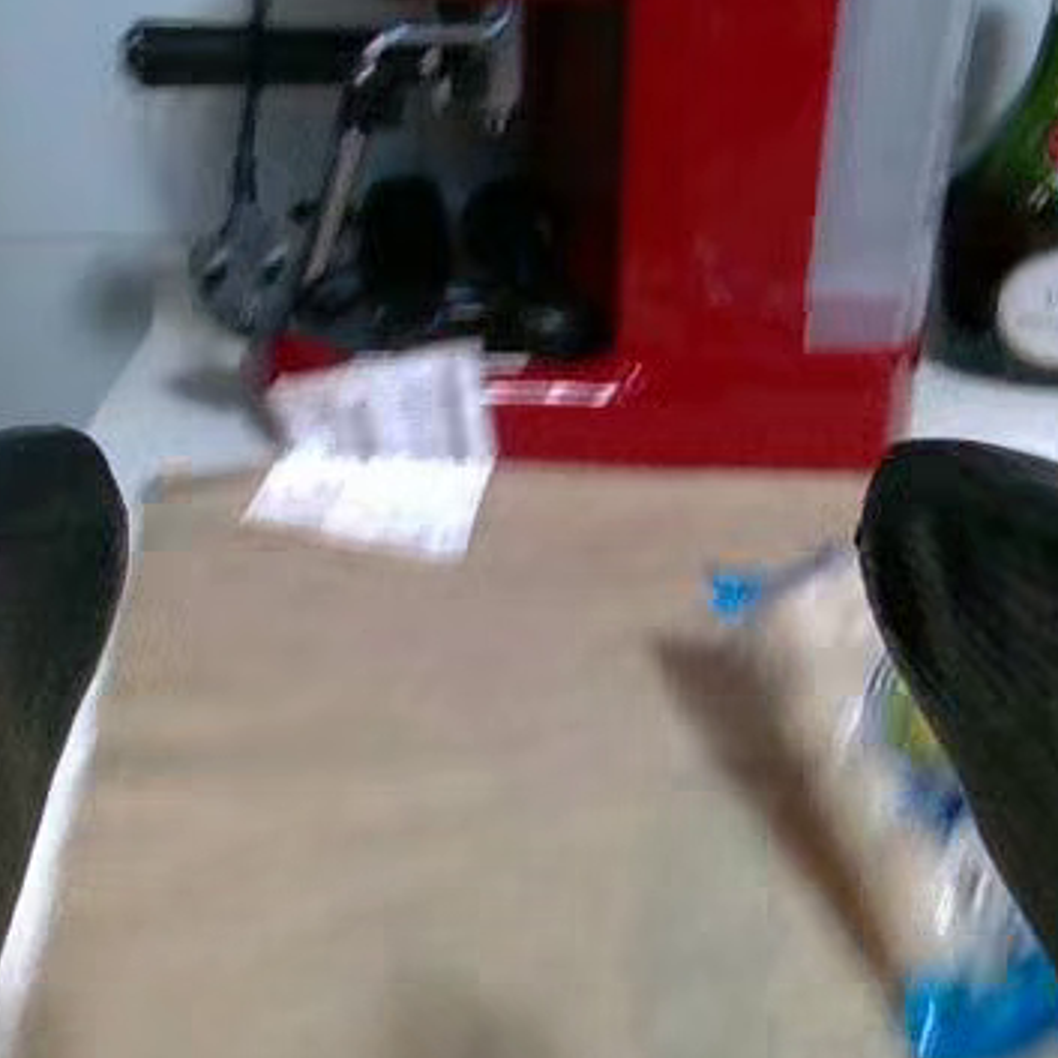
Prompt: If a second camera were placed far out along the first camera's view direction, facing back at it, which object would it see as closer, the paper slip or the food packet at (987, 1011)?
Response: The paper slip

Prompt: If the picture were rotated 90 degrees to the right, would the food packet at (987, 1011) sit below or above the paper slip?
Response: Below

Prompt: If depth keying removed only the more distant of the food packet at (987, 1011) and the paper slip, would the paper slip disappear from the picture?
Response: Yes

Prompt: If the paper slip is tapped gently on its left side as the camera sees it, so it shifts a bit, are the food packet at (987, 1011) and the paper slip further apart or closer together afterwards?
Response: Closer together

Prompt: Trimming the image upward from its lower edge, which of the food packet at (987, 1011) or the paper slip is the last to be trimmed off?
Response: The paper slip

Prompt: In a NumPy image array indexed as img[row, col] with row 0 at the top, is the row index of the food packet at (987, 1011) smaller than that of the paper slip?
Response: No

